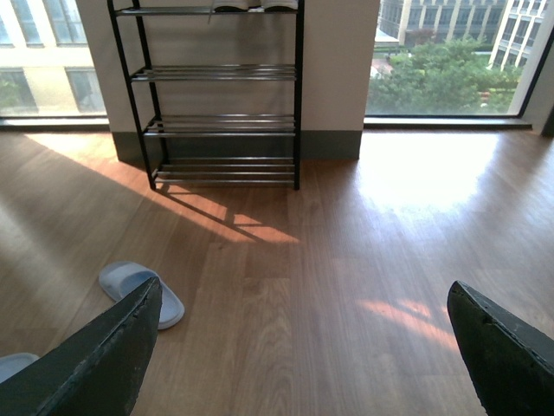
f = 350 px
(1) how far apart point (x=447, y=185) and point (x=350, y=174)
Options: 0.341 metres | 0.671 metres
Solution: 0.341 metres
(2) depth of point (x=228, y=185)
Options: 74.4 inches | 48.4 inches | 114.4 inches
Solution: 48.4 inches
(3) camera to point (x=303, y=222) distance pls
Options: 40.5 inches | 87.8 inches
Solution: 40.5 inches
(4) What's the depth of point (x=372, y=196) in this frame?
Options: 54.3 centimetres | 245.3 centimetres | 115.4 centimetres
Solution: 115.4 centimetres
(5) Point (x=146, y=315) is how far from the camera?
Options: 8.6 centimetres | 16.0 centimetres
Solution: 8.6 centimetres
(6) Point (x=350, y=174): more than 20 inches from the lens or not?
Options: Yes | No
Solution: Yes
